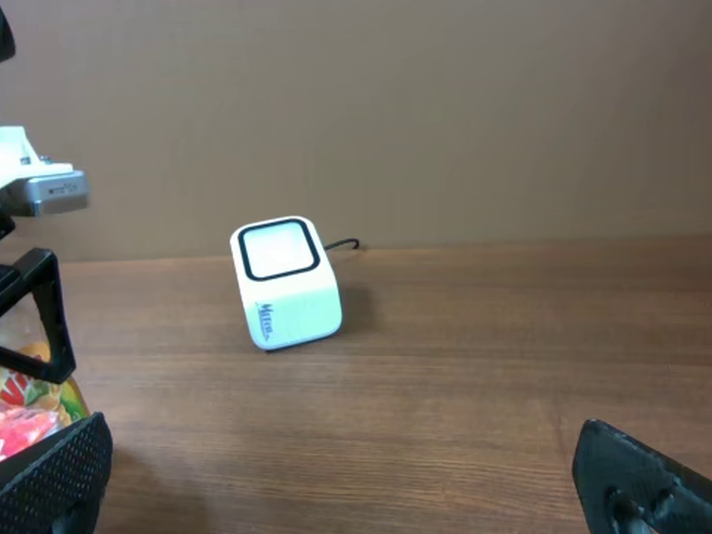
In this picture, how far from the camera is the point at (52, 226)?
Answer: 69.2 centimetres
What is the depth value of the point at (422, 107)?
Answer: 55.0 centimetres
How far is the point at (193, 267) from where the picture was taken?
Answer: 64.5 centimetres
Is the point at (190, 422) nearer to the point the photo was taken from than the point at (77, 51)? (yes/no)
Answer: yes
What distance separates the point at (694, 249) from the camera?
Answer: 54.3 centimetres
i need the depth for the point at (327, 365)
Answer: 42.4 centimetres
